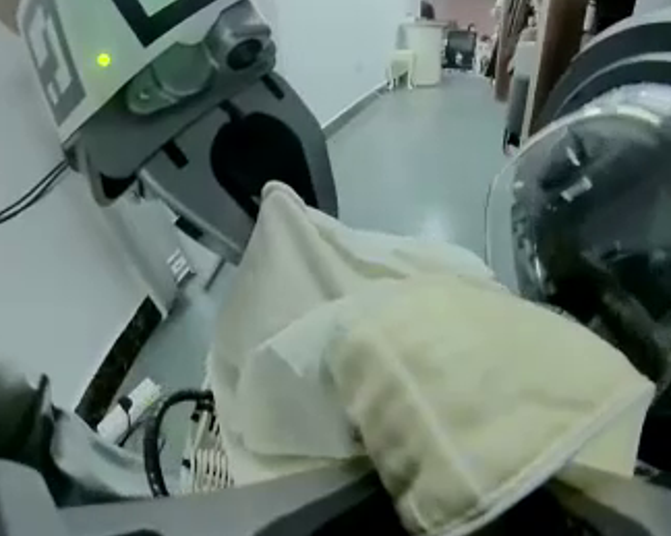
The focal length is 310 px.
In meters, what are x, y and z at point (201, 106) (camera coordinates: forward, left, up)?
(0.140, 0.063, 0.070)

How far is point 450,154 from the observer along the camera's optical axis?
1668 millimetres

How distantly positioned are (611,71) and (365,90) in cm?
288.6

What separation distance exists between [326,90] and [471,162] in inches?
45.91

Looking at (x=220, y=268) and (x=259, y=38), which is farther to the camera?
(x=220, y=268)

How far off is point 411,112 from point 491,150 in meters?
1.01

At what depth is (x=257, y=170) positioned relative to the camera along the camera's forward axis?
0.18 m

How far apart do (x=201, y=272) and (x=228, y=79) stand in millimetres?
1107

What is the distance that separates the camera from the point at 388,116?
240.0 centimetres

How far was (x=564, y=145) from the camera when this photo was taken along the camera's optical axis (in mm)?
220

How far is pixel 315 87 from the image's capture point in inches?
77.69

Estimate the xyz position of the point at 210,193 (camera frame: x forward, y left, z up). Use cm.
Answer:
(14.6, 5.6, 3.3)

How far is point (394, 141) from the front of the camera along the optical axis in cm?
194.5

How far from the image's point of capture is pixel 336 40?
6.856 ft

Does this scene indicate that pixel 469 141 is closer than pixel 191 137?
No

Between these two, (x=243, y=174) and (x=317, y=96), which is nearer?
(x=243, y=174)

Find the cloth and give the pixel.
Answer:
(429, 377)

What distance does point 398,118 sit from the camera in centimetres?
233.4
